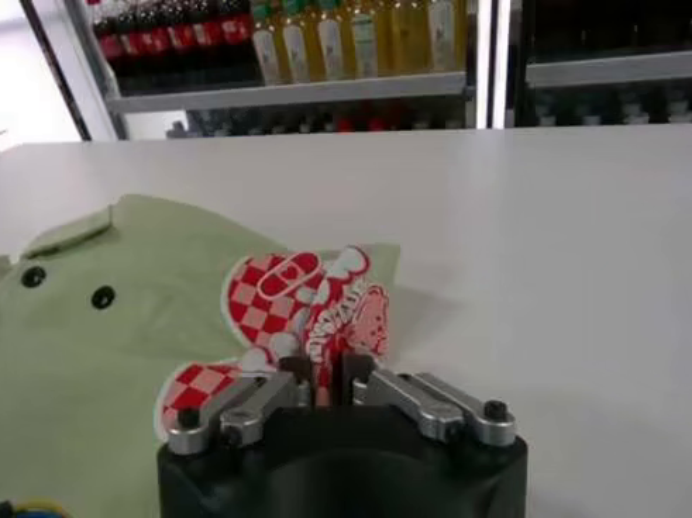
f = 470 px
Is the camera more than 0.4 m away from the shirt at column 99, row 352?
No.

Report the point-to-point distance between pixel column 323, row 193 and the shirt at column 99, row 352. (in meters) No need to be exact. Digits only.
0.22

Please compute the straight-line distance between pixel column 482, row 245 and pixel column 392, row 300. (in meters) No need to be exact. Digits only.
0.08

For pixel column 498, row 140 and pixel column 691, row 37, whose distance to the camera is larger?
pixel column 691, row 37

